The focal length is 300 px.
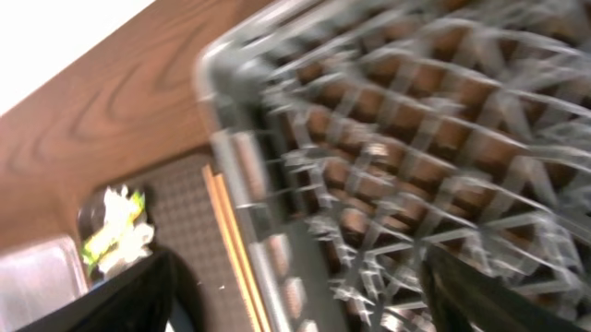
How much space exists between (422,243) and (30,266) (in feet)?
2.17

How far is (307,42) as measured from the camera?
0.931 ft

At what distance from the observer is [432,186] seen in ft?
0.88

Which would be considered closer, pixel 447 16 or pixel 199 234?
pixel 447 16

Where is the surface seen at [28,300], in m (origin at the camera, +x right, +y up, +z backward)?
(-0.490, -0.251, -0.551)

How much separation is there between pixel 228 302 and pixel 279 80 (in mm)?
277

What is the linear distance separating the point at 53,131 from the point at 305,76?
1.507ft

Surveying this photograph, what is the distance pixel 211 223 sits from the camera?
37.6 cm

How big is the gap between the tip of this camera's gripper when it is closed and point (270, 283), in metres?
0.15

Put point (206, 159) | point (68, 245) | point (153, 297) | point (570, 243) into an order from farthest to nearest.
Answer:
point (68, 245)
point (206, 159)
point (570, 243)
point (153, 297)

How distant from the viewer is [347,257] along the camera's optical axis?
299 mm

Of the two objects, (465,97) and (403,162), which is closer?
(465,97)

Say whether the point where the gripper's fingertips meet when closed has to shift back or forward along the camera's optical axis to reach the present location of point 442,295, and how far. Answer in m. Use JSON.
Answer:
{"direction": "back", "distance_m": 0.020}

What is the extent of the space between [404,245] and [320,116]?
14.7 centimetres

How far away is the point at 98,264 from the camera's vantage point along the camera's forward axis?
0.43m

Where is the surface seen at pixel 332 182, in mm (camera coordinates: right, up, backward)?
(40, -18, -304)

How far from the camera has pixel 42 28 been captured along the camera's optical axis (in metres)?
0.38

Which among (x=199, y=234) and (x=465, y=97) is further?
(x=199, y=234)

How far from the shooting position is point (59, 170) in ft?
1.63

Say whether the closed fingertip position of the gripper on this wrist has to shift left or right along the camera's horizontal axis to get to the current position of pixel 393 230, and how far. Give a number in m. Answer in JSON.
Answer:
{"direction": "right", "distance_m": 0.095}

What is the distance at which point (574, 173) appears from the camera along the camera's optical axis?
0.23 metres

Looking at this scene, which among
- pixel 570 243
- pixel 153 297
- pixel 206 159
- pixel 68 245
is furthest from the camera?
pixel 68 245

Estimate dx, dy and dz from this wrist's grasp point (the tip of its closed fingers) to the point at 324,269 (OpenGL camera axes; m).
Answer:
(0.033, -0.073, -0.211)

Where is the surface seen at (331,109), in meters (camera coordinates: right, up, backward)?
(0.039, 0.055, -0.298)

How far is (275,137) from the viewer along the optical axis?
318 millimetres

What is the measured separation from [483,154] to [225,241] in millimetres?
289

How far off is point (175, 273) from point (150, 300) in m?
0.36
